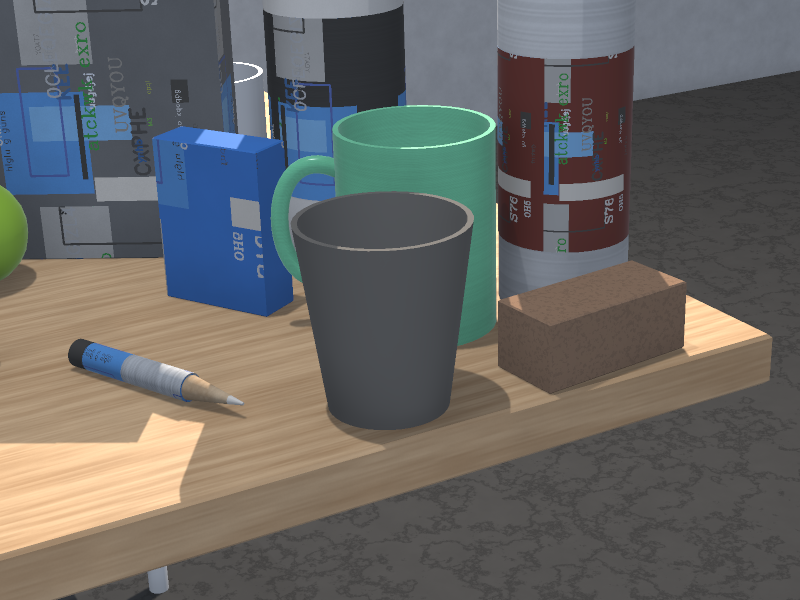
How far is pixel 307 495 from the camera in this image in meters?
0.686

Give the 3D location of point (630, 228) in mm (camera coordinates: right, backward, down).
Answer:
(550, -3495, -171)

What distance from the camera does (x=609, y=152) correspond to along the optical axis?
0.806 metres

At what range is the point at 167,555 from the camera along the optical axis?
65.8 cm

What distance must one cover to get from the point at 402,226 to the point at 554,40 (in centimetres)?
13.3

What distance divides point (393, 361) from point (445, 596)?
1.439m

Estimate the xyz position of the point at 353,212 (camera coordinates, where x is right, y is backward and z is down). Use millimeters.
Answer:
(-24, -743, -44)

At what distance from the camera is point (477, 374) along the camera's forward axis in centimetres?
77.0

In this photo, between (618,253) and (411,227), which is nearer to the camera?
(411,227)

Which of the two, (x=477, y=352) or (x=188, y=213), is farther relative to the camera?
(x=188, y=213)

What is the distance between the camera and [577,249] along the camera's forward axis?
821mm

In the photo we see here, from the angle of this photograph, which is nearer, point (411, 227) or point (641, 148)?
point (411, 227)

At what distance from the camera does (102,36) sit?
0.896 metres

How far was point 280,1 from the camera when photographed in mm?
884

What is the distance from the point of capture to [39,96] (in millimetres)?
912

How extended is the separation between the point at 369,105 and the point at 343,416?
0.254m

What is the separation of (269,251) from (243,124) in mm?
195
